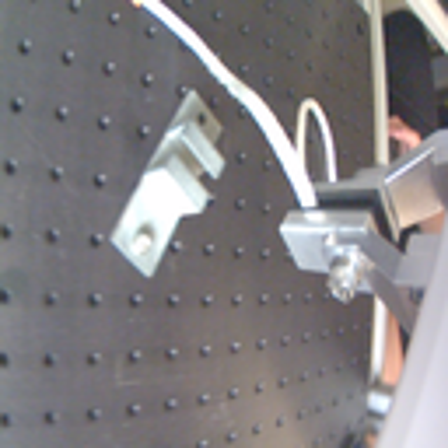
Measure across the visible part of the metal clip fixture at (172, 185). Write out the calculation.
True size ≈ 3.4 cm
Opposite edges: (148, 172), (203, 202)
Size in pixels = sqrt((203 - 148)^2 + (202 - 172)^2) = 63 px
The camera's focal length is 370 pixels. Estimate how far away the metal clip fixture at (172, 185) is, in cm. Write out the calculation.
Distance from the camera = focal length * true size / size in pixels = 370 * 3.4 / 63 = 20.0 cm
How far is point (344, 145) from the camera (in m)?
0.333
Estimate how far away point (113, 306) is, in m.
0.202
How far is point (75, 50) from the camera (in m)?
0.190
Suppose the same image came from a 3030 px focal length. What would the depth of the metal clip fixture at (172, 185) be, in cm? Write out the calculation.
Distance from the camera = focal length * true size / size in pixels = 3030 * 3.4 / 63 = 163.5 cm
